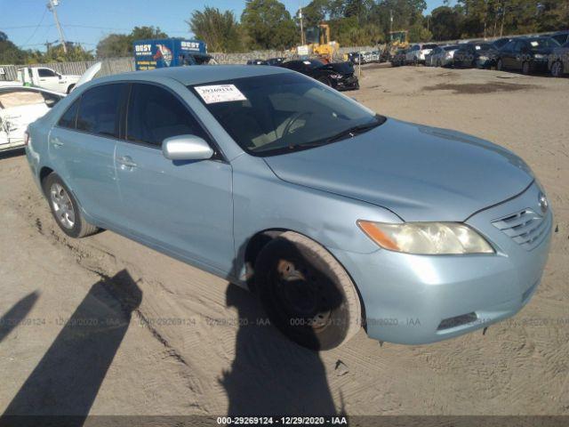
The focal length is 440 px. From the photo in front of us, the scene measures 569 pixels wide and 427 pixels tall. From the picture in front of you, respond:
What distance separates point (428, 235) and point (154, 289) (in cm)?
222

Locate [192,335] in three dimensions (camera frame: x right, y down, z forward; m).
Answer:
(-0.60, 0.80, 2.85)

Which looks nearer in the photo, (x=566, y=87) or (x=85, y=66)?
(x=566, y=87)

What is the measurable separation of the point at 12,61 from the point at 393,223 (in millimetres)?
62433

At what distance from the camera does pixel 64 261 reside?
4.02 m

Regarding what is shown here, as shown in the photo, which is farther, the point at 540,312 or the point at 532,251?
the point at 540,312

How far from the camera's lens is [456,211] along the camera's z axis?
215cm

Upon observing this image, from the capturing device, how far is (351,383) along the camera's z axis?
2385 mm

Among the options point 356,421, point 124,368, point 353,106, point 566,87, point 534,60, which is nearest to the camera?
point 356,421

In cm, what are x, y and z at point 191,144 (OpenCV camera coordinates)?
(-57, -42, 266)

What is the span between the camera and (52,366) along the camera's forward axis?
265 centimetres

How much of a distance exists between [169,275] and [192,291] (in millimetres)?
381

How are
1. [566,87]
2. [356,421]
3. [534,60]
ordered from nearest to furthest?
[356,421] → [566,87] → [534,60]

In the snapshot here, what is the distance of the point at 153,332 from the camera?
9.57 ft

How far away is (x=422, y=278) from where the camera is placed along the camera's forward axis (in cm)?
206

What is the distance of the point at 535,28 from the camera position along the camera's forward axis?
5347 cm

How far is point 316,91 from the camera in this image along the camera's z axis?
12.3 ft

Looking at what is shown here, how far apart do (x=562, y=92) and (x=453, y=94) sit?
2910mm

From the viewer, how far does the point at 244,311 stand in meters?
3.05

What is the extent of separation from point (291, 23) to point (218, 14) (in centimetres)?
1691

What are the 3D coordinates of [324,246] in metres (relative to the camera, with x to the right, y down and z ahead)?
(0.21, 0.18, 2.31)

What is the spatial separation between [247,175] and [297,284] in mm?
700
